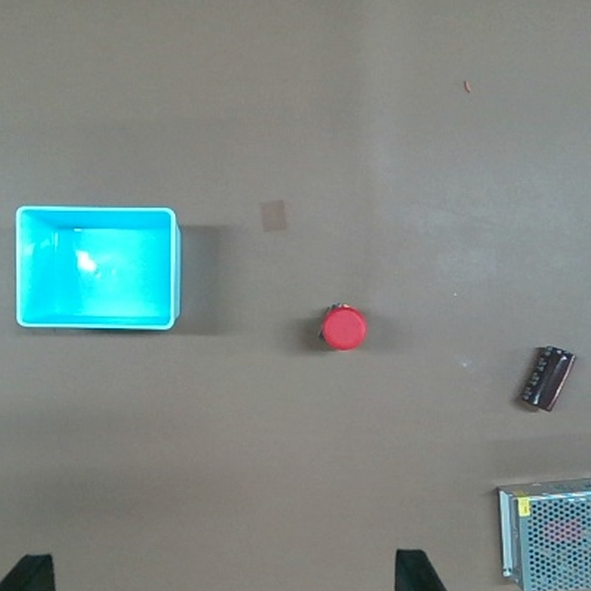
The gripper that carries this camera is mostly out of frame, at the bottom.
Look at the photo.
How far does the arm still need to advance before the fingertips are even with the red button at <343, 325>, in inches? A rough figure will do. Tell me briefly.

Roughly 14in.

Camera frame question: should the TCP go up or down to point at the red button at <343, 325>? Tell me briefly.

That's a move up.

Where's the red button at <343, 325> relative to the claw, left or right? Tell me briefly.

Right, as far as I can tell.

